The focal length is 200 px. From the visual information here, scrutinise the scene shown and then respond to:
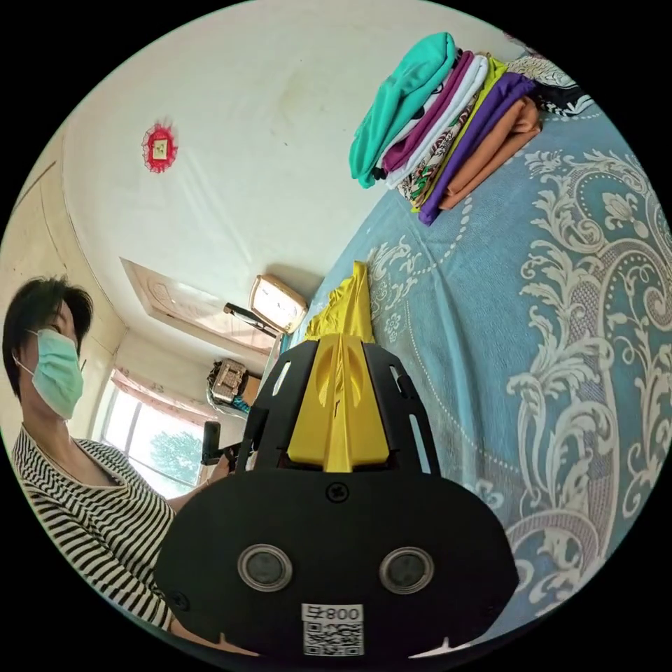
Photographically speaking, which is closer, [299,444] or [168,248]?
[299,444]

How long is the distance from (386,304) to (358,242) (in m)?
0.438

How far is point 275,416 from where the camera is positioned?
0.070 metres

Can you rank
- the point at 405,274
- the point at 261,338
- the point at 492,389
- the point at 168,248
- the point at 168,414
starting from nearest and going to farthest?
the point at 492,389 < the point at 405,274 < the point at 168,248 < the point at 261,338 < the point at 168,414

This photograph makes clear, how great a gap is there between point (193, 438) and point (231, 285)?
2873mm

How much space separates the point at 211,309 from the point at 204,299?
165 mm

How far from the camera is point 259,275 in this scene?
3.415 ft

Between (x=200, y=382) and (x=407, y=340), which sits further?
(x=200, y=382)

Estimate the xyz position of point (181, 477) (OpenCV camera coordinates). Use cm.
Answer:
(-256.6, 228.1, 216.8)

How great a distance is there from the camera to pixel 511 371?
0.391 ft

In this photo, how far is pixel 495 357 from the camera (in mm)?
138

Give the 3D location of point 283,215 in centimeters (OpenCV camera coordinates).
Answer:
(-23.2, -55.3, 75.7)

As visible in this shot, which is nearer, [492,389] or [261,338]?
[492,389]

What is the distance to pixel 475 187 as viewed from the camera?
0.206m

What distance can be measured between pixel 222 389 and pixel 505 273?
108.34 inches

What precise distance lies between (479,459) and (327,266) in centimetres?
101.1

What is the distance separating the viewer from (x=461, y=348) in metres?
0.177

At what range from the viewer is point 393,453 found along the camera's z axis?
0.060m

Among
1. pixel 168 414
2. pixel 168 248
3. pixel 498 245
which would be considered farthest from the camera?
pixel 168 414

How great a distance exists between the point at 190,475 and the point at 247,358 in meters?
2.416

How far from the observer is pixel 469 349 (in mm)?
167

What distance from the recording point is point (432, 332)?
0.745ft

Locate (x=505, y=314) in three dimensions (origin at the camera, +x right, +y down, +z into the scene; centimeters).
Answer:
(15.6, -2.3, 13.9)
